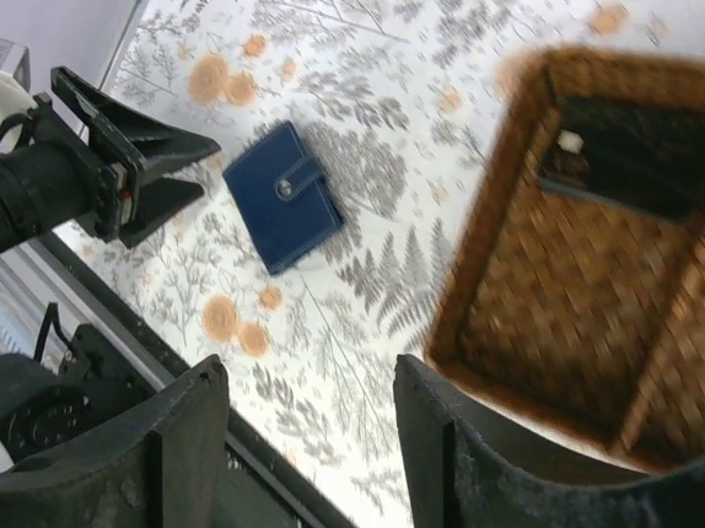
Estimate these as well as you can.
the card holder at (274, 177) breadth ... 0.078 meters
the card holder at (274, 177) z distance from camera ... 0.426 meters
